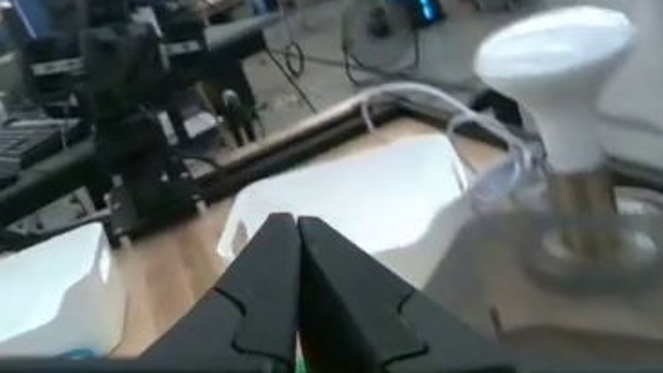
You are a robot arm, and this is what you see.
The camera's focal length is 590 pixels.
Which is more close to camera, point (467, 82) or point (331, 48)? point (467, 82)
Estimate the distance from the camera to point (182, 350). Give it in cm. Just the number. 6.0
whether point (389, 22) is farther from the viewer than point (564, 131) yes
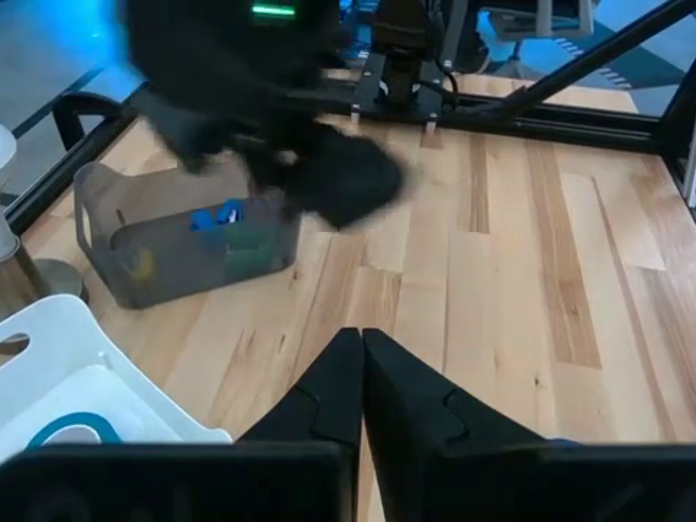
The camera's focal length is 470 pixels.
Which is more close to camera, point (174, 398) or point (270, 493)? point (270, 493)
Estimate the distance from the camera to point (267, 399). Give it in cm. Just the number. 36.9
whether point (644, 177) is farther from the viewer than point (19, 363) yes
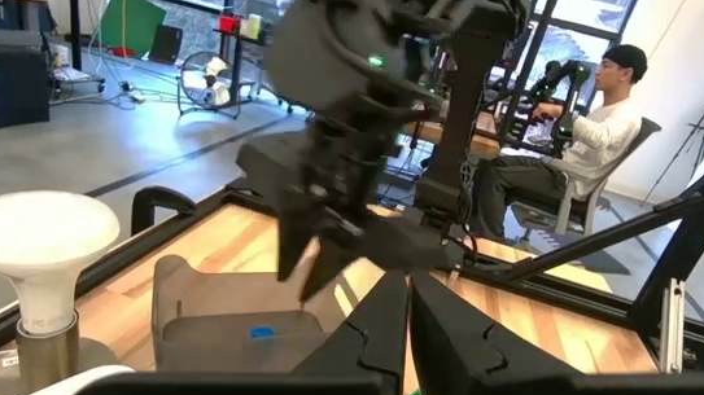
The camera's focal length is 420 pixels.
Which is more close to camera, point (589, 181) or point (123, 289)? point (123, 289)
Estimate the distance from the camera to point (79, 61). Give it in cm. Just the number. 407.4
whether point (486, 257) is farther from the viewer than point (199, 22) no
